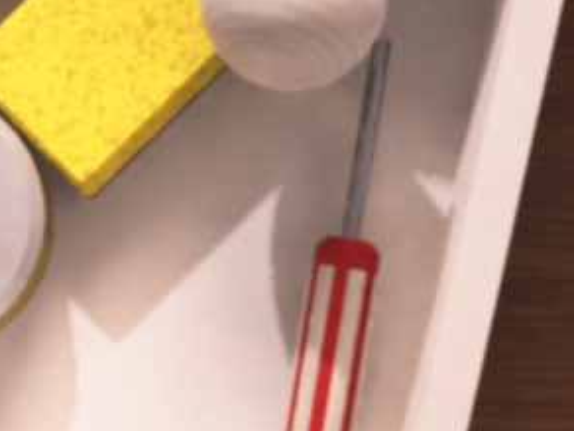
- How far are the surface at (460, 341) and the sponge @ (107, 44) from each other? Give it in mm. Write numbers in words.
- one hundred forty-eight millimetres
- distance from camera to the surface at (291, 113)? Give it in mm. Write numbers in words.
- six hundred seven millimetres
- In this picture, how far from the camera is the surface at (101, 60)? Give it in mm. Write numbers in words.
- five hundred seventy-seven millimetres
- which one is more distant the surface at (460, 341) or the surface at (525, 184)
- the surface at (525, 184)
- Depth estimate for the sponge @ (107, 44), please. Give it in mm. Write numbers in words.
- five hundred seventy-seven millimetres
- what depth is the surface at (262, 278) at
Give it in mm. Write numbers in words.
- six hundred one millimetres
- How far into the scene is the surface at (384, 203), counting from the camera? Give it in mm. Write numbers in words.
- six hundred four millimetres
